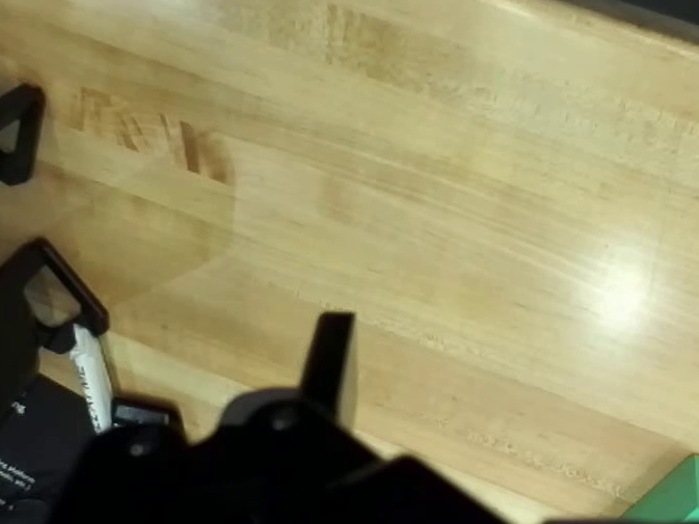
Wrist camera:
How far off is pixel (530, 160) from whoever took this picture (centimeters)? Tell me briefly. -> Looking through the camera, pixel (530, 160) is about 32.4 cm away.
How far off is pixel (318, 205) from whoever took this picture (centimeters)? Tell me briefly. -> Looking through the camera, pixel (318, 205) is about 37.7 cm away.
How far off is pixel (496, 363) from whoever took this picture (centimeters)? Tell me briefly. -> Looking through the camera, pixel (496, 363) is about 38.5 cm away.
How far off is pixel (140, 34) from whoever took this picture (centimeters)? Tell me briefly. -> Looking through the camera, pixel (140, 34) is about 36.5 cm away.
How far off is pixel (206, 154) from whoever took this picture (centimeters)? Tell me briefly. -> Looking through the camera, pixel (206, 154) is about 38.5 cm away.
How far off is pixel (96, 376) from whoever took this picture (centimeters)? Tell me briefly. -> Looking through the camera, pixel (96, 376) is about 48.3 cm away.
